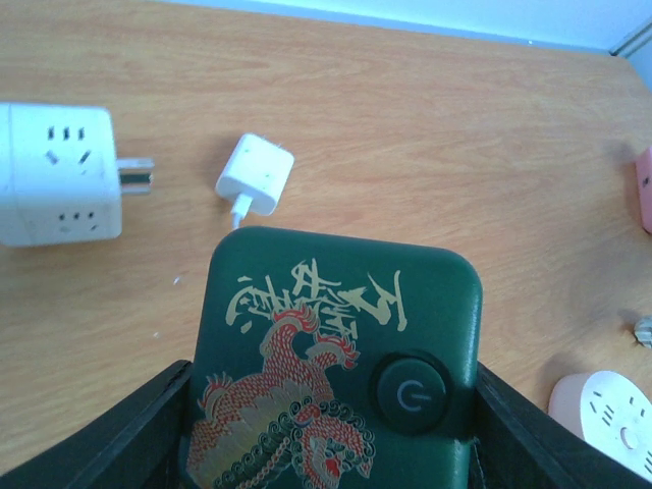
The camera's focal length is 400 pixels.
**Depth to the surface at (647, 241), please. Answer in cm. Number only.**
50.1

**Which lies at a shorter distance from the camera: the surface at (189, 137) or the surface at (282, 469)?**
surface at (282, 469)

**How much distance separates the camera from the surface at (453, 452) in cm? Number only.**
7.5

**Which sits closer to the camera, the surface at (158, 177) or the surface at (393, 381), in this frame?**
surface at (393, 381)

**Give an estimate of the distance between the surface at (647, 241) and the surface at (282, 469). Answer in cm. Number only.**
59.9

